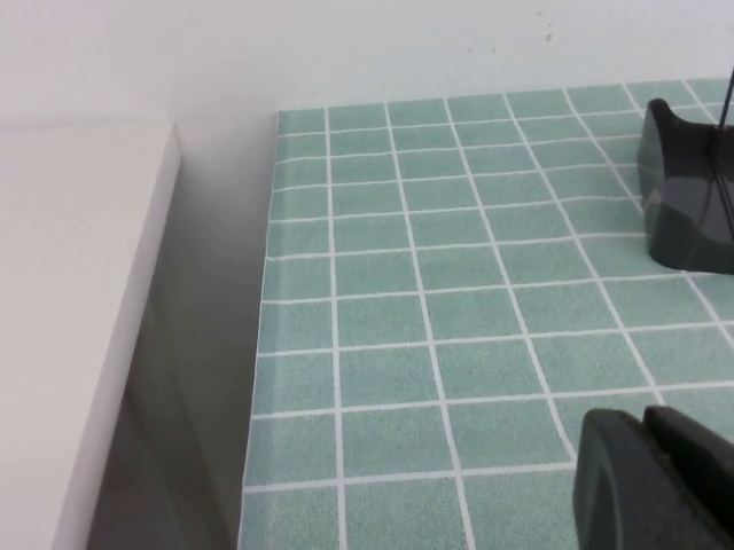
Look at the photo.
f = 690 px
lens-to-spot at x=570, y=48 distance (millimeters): 565
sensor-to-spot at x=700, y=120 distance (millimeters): 533
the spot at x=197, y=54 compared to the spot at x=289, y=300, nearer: spot at x=289, y=300
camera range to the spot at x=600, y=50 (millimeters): 568
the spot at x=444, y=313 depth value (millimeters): 380
